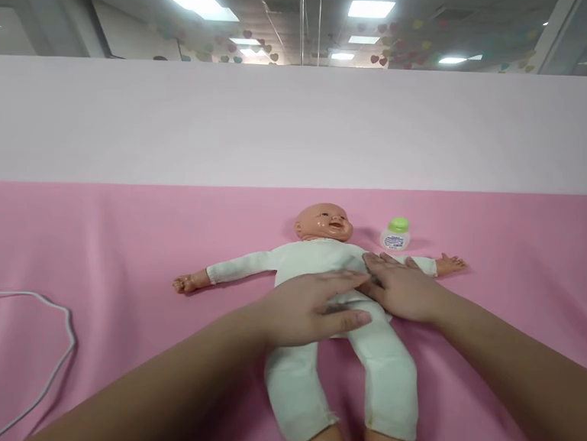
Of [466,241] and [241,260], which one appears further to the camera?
[466,241]

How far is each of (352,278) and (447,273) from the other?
0.239 metres

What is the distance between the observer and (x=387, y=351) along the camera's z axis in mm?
275

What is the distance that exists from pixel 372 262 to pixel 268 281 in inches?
7.17

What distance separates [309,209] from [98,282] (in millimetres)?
412

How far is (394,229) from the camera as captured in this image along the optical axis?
47.5 cm

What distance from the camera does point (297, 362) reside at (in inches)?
11.17

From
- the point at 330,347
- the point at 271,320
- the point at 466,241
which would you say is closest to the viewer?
the point at 271,320

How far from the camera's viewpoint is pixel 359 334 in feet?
0.951

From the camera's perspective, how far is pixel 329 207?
0.501 meters

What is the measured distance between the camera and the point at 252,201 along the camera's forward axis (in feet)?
2.488

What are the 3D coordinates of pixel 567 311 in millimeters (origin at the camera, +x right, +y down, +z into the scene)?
(433, 191, 365)

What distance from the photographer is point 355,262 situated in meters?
0.416

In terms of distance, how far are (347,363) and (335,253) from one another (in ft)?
0.624

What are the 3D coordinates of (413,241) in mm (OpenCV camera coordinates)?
(277, 66, 547)

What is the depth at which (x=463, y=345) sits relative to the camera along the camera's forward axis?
269 millimetres

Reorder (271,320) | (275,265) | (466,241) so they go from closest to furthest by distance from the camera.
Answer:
(271,320) < (275,265) < (466,241)

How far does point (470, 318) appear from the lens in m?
0.276

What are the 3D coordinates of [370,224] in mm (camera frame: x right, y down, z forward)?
(201, 13, 621)

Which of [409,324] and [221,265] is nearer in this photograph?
[409,324]

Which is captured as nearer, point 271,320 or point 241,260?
point 271,320

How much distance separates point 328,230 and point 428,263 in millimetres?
198

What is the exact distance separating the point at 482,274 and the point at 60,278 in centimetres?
76.9
